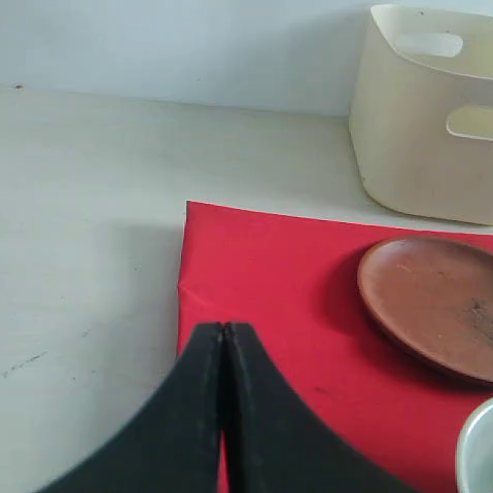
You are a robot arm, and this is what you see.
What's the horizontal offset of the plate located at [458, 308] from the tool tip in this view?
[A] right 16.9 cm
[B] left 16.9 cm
A
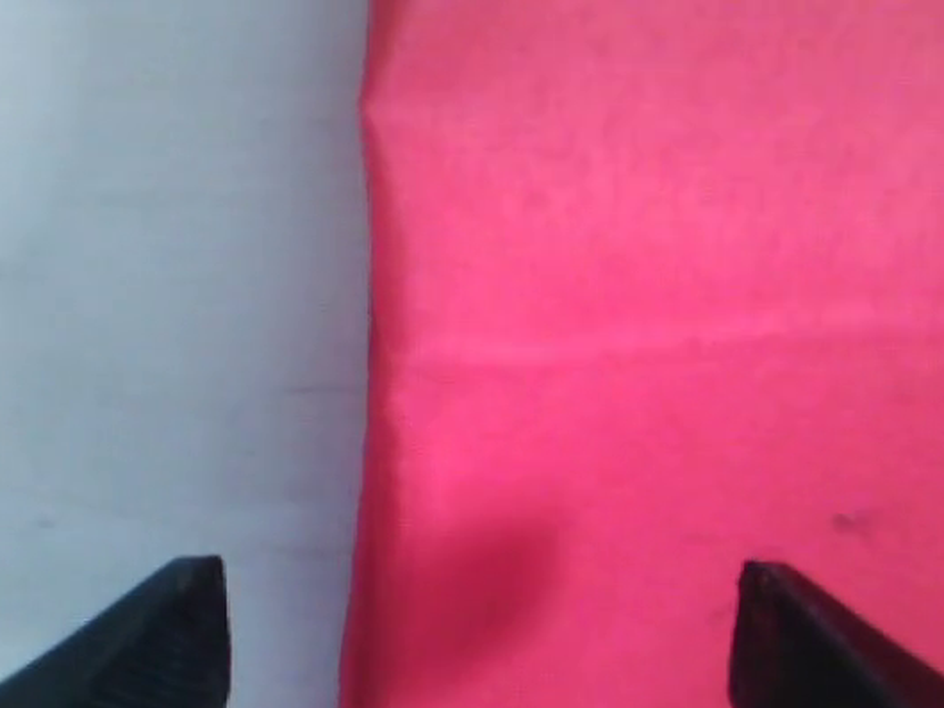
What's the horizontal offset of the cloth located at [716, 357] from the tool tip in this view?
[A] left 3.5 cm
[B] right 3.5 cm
B
